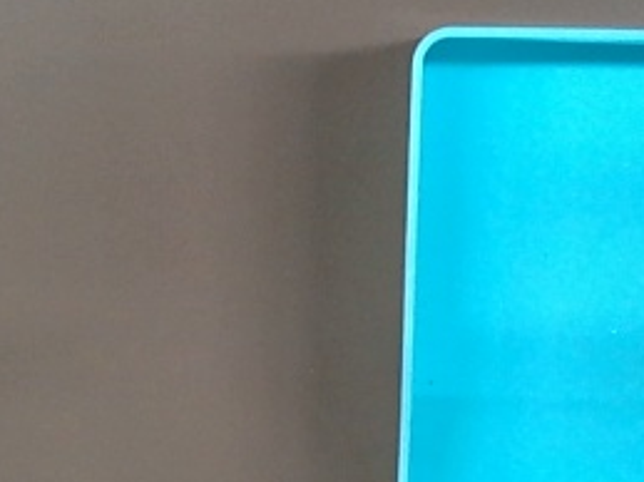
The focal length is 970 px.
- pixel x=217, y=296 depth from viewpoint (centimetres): 51.5
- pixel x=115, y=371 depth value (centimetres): 52.7
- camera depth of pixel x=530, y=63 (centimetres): 47.9
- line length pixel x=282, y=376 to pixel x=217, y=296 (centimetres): 5.7
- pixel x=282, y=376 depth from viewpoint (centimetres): 52.6
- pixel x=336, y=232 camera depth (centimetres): 50.4
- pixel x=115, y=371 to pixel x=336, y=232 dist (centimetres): 14.4
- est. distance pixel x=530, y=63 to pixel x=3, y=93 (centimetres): 26.5
